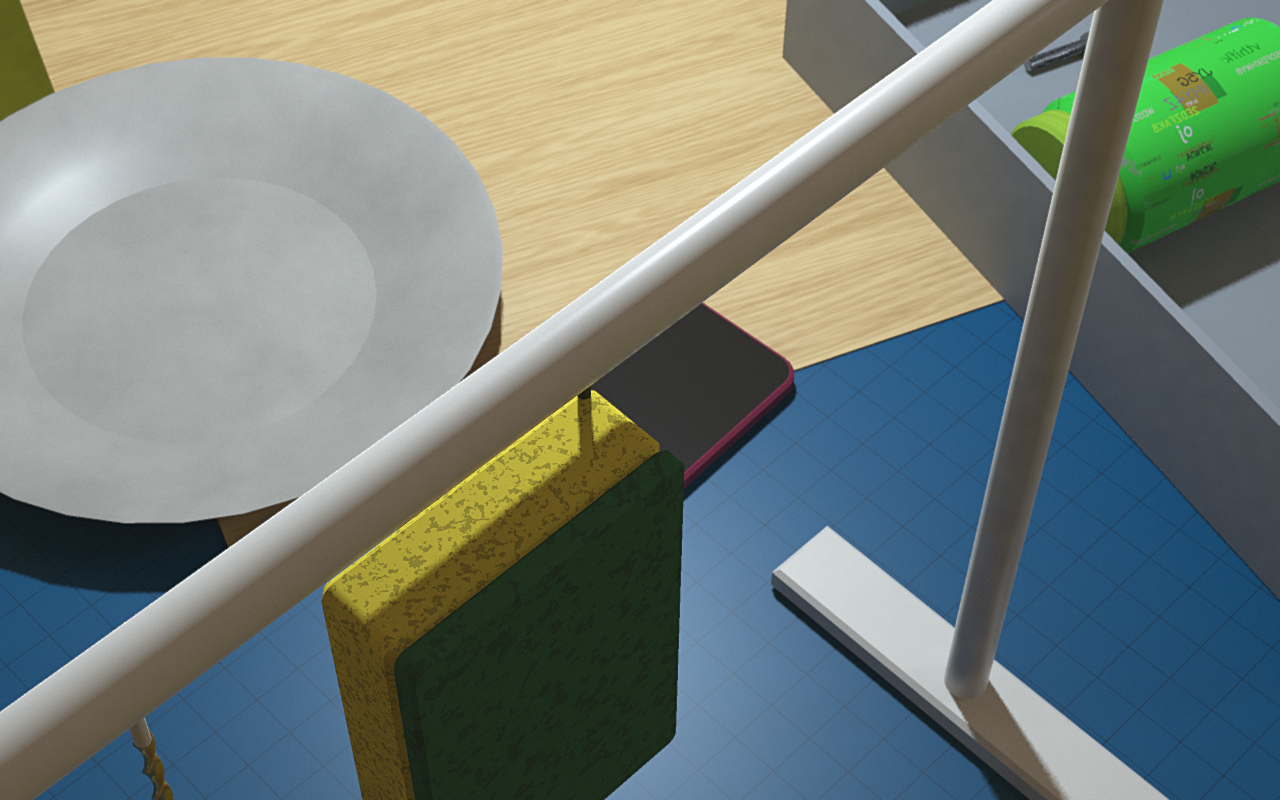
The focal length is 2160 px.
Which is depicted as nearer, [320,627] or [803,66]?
[320,627]

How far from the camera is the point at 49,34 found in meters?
0.985

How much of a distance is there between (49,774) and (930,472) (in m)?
0.520

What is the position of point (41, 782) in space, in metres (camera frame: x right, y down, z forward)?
(-0.100, 0.064, 0.361)

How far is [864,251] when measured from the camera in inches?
35.67

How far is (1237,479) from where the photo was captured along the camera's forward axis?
2.597 ft

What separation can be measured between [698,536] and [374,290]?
0.176 meters

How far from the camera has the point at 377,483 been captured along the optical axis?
0.393 meters

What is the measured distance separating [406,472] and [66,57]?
2.106 ft

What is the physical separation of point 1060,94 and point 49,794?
52.3cm

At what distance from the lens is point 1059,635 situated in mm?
790

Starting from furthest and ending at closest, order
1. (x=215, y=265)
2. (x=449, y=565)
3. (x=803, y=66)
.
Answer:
(x=803, y=66), (x=215, y=265), (x=449, y=565)

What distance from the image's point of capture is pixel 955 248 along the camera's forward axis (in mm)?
907

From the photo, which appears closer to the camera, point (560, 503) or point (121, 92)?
point (560, 503)

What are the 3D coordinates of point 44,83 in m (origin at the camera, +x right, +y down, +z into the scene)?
(-0.605, -0.322, 2.195)

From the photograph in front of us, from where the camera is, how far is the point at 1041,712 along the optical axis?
0.756m

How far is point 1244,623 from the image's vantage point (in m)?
0.794
